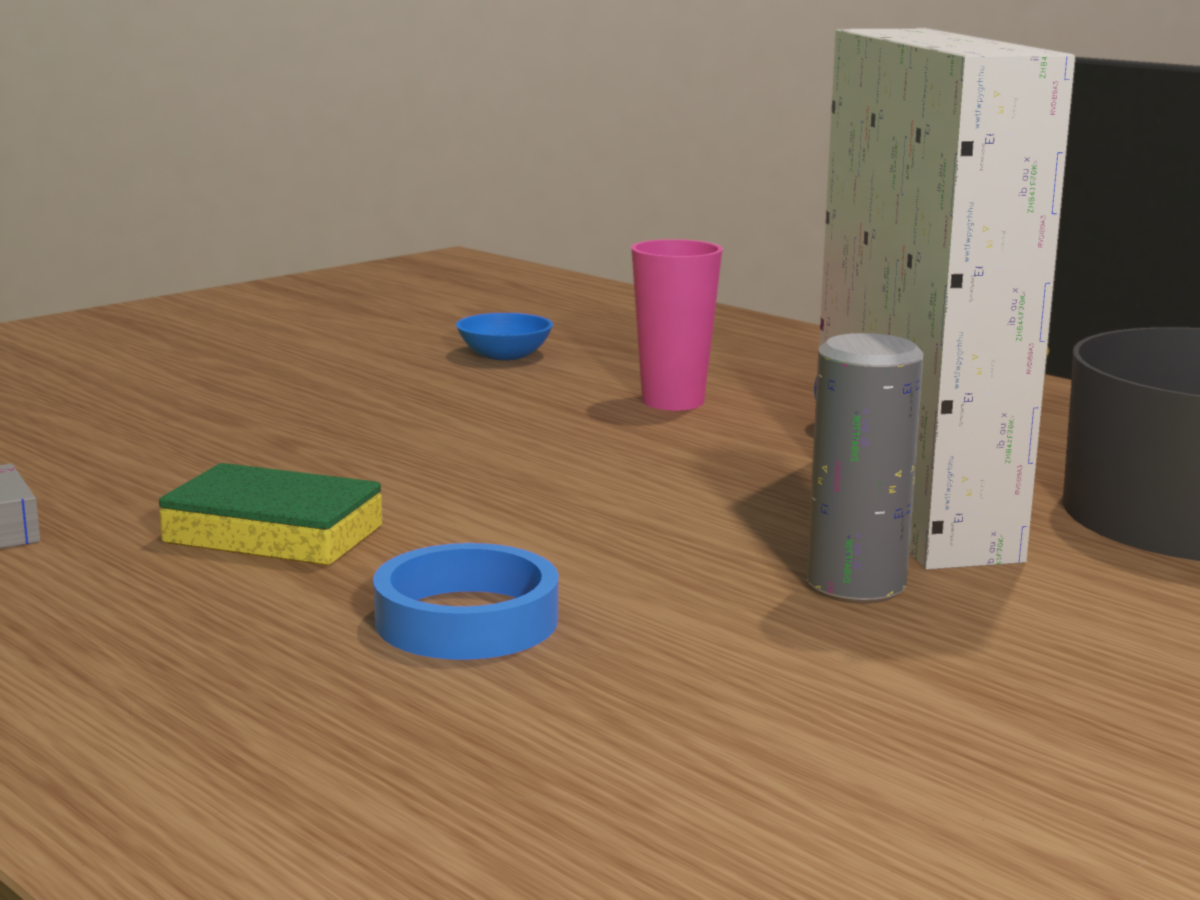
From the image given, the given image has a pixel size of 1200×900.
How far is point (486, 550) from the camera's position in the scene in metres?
0.870

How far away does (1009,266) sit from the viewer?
2.847 feet

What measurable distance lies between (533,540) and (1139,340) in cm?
41.0

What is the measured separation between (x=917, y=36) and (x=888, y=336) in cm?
20.2

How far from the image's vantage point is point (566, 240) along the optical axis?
3.941m

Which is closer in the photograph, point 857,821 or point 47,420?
point 857,821

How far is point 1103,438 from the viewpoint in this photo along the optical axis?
953mm

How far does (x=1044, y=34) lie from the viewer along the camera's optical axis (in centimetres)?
407.0

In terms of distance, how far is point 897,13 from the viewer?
156.10 inches

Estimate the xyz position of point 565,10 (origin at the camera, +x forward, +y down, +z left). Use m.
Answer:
(3.778, -0.998, 0.078)

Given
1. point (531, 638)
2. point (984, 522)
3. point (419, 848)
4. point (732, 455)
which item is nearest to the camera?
point (419, 848)

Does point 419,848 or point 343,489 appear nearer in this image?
point 419,848

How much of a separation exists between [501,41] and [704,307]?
2.730 m

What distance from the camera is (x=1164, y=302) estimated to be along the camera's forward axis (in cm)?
219.2

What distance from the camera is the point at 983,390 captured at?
88.7 centimetres

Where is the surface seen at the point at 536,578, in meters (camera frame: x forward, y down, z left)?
(0.852, 0.066, 0.033)

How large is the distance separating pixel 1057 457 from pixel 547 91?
2.873m
